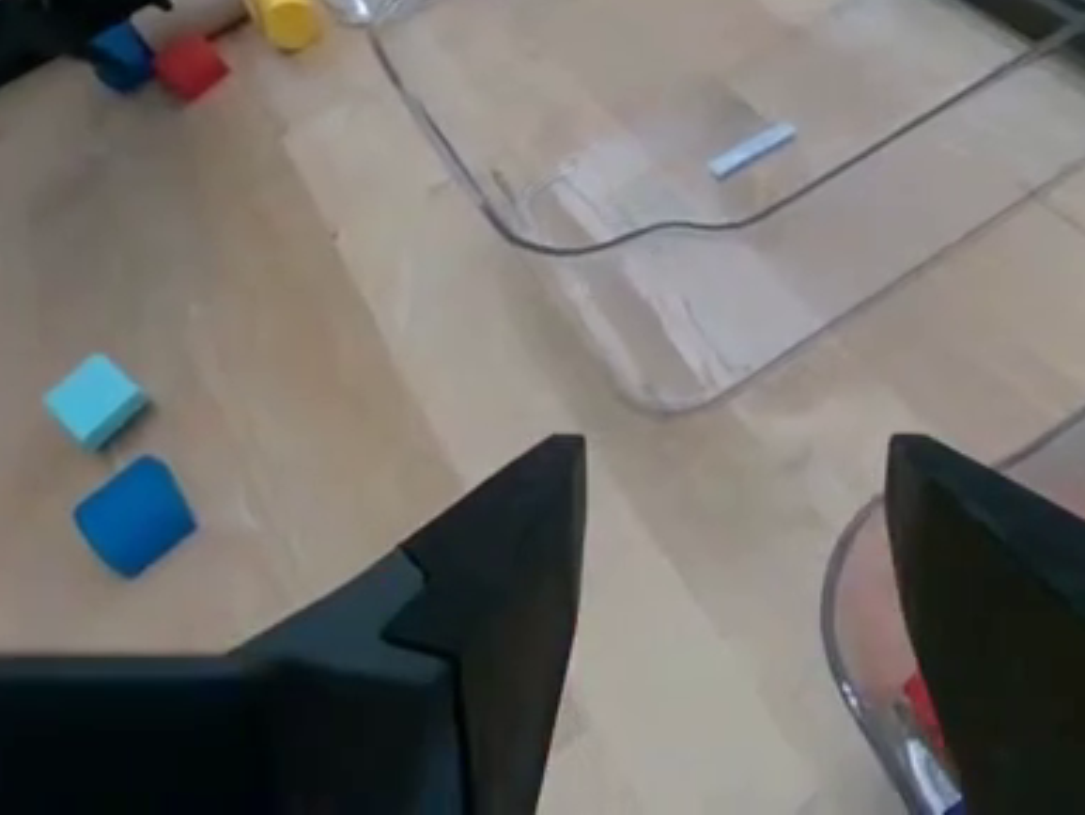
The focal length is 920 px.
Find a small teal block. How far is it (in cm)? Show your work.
Location: (97, 396)
Edges: (65, 429), (123, 376)
Span in pixels = √((123 - 65)² + (429 - 376)²) = 79 px
Real span ≈ 3.0 cm
Depth = focal length × real span / span in pixels = 920 × 3.0 / 79 = 34.9 cm
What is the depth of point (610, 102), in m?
0.434
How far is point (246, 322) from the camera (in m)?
0.404
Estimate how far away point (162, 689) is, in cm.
3.5
